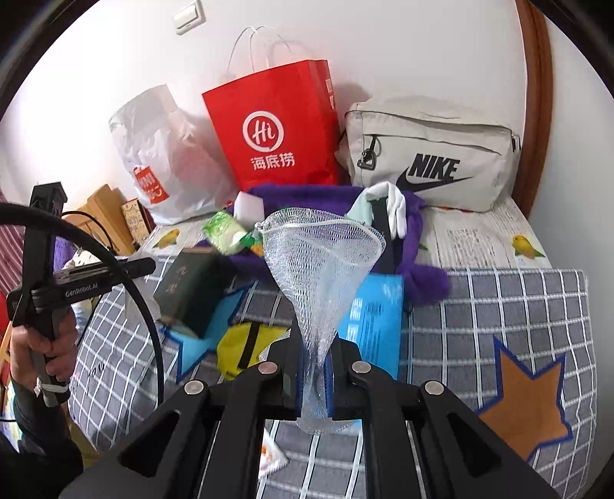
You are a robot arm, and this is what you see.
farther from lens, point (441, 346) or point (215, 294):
Point (215, 294)
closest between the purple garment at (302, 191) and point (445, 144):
Point (445, 144)
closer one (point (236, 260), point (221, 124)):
Point (236, 260)
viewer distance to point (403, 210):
0.322m
